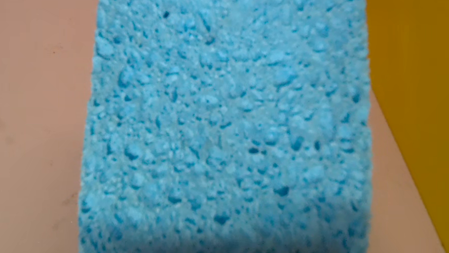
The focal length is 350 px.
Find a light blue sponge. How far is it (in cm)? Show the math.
Position in the image: (225, 192)
Endpoints: (82, 165), (370, 173)
Size in the image = √((370 − 82)² + (173 − 165)²) = 288 px
Physical size ≈ 7.0 cm
Distance = focal length × physical size ÷ size in the image = 350 × 7.0 ÷ 288 = 8.5 cm
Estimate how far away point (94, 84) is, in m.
0.085
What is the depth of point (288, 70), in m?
0.087
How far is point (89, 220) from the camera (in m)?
0.081
